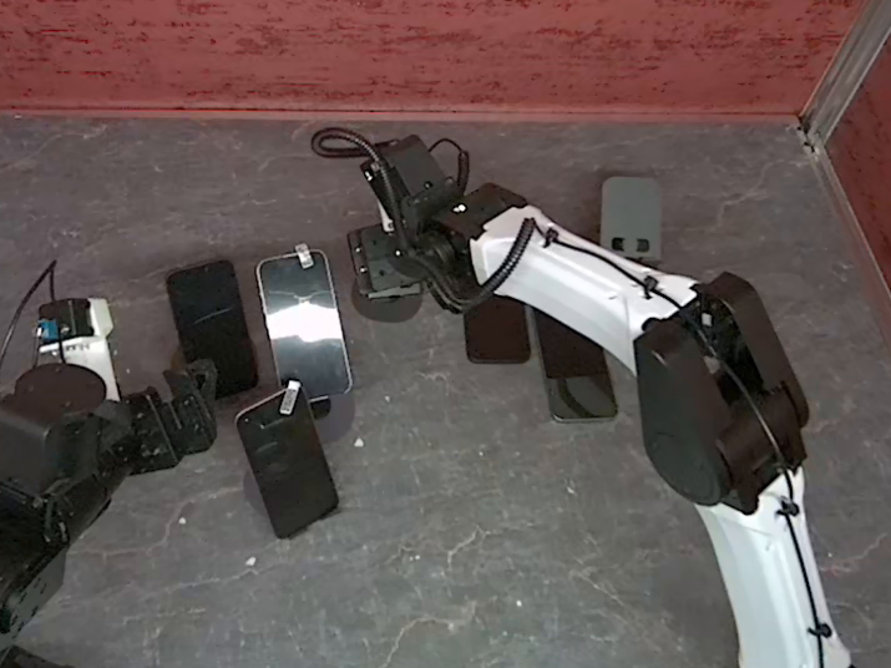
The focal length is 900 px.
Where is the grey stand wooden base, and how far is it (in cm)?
(631, 205), 103.8 cm
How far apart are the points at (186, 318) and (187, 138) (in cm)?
36.7
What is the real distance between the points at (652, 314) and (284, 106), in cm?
76.2
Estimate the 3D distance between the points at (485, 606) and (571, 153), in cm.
59.5
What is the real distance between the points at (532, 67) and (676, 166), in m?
0.228
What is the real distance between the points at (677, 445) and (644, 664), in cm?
34.9
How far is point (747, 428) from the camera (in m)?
0.576
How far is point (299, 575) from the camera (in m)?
0.854
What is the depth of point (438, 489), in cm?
91.0
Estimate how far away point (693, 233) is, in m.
1.117
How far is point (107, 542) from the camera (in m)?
0.870
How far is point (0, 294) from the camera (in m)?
1.055
